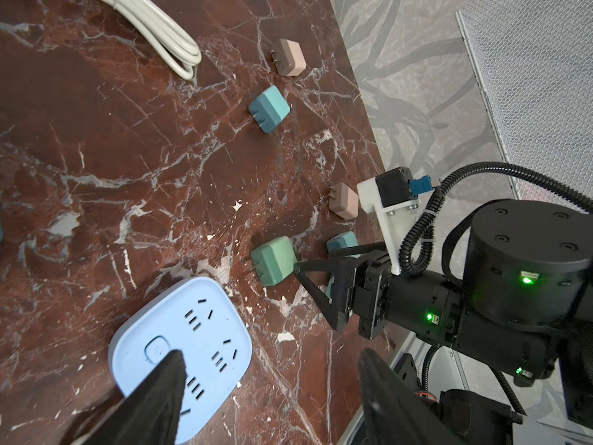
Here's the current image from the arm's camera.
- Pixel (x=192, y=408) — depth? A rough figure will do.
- 19 centimetres
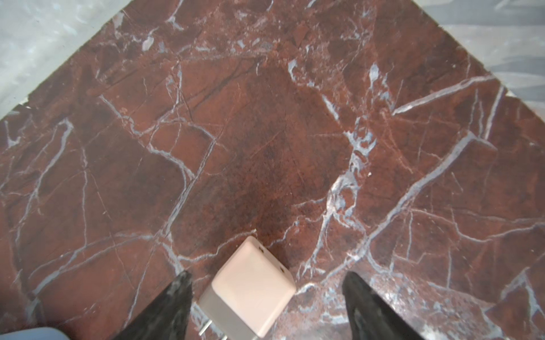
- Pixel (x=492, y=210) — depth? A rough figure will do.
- 14 centimetres
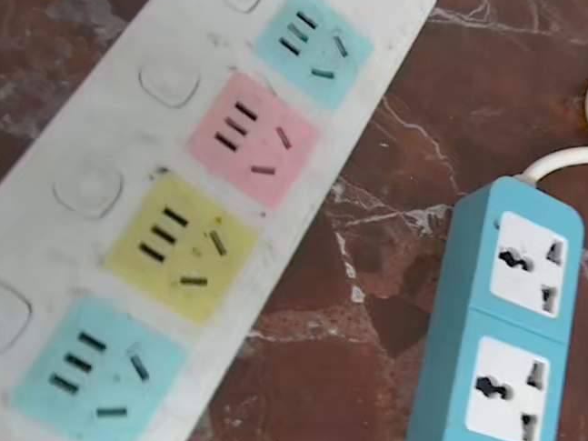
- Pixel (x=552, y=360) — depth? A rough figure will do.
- 23 centimetres
